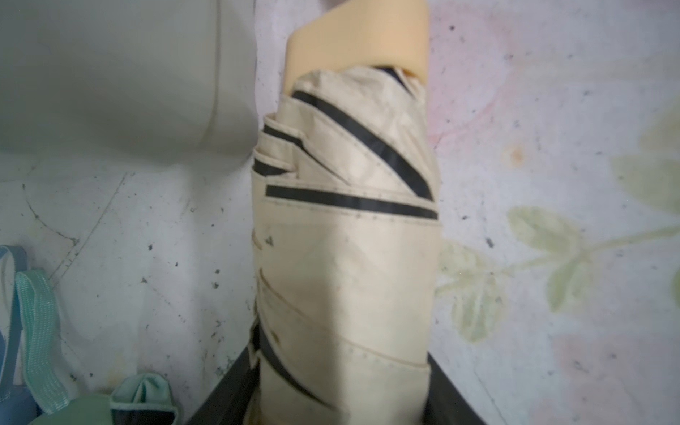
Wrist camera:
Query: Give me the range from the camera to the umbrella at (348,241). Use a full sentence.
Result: The umbrella at (348,241) is at a depth of 5.7 cm.
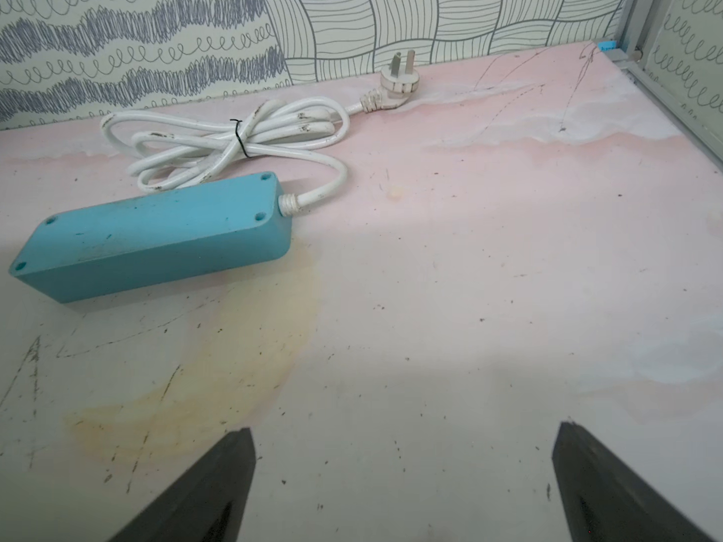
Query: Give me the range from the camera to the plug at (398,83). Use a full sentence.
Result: The plug at (398,83) is at a depth of 28.1 cm.
